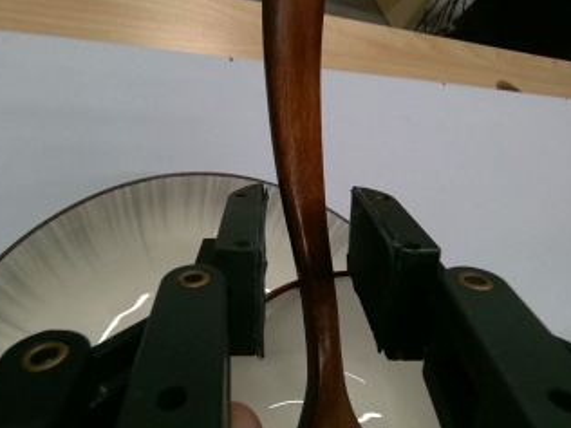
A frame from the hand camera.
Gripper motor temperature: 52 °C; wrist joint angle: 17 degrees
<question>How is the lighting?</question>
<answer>Somewhat dim, with some glare</answer>
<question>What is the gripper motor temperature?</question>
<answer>The gripper motor temperature is 52 °C.</answer>
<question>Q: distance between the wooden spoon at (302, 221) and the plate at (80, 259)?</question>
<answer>Around 0.098m.</answer>
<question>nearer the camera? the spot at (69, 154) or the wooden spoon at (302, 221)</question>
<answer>The wooden spoon at (302, 221).</answer>
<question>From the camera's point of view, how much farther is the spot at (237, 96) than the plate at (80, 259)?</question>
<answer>Around 0.101m.</answer>
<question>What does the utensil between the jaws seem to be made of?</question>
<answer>Dark, polished wood</answer>
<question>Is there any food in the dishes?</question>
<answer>No, there is no food visible in the dishes.</answer>
